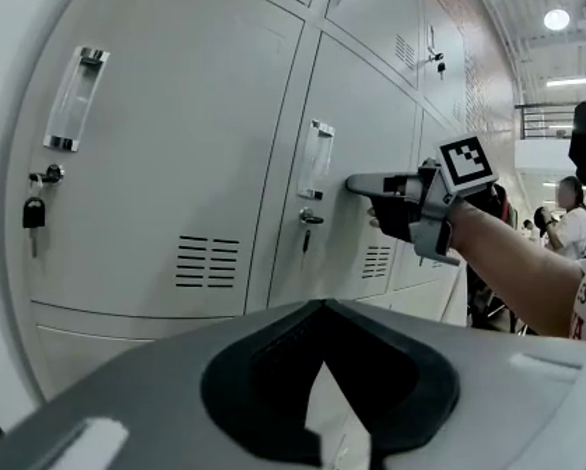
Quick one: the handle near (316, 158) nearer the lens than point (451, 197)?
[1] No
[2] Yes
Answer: 1
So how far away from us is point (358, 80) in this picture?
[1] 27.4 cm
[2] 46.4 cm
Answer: 1
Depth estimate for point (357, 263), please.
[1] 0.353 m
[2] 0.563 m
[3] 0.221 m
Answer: 1
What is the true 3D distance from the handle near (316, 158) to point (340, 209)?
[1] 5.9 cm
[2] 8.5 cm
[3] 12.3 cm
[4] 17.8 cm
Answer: 2
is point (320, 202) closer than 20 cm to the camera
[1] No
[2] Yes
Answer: 1
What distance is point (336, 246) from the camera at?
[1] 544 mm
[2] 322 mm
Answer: 2
